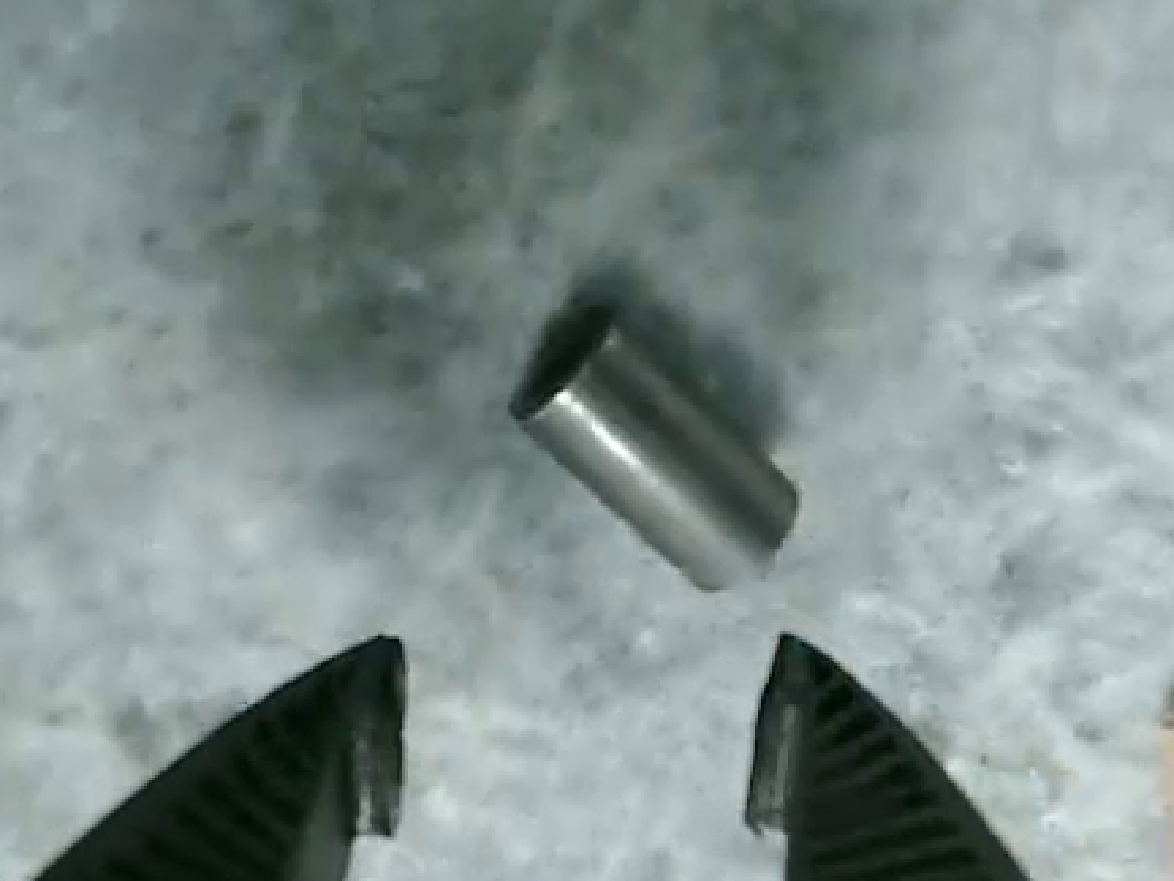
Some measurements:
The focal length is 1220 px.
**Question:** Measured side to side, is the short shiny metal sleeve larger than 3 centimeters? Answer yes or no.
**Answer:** no

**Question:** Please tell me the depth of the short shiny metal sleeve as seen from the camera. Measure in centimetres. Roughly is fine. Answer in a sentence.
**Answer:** Its depth is about 15 centimeters.

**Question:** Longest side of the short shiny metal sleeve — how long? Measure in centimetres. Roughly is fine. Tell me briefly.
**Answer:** Maybe 4 centimeters.

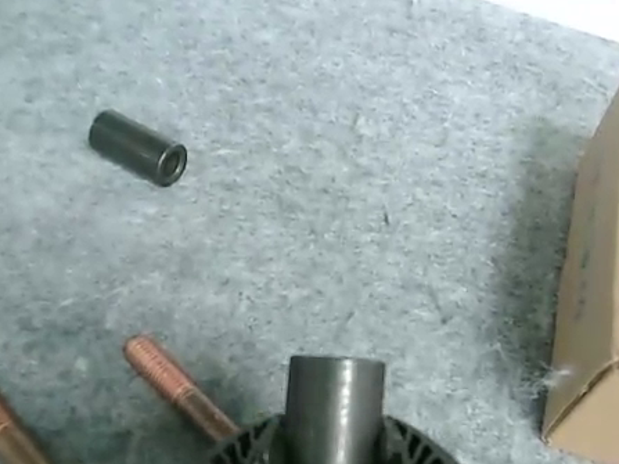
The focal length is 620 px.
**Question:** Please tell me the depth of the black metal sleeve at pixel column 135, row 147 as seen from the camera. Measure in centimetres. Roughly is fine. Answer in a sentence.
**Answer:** Its depth is about 24 centimeters.

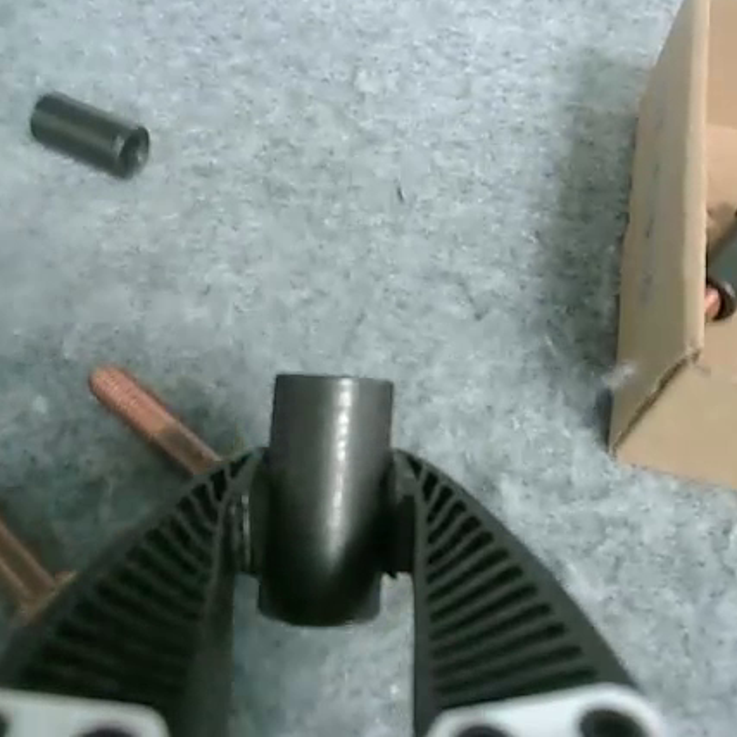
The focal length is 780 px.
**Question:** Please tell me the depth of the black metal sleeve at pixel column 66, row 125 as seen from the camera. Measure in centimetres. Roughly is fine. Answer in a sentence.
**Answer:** Its depth is about 25 centimeters.

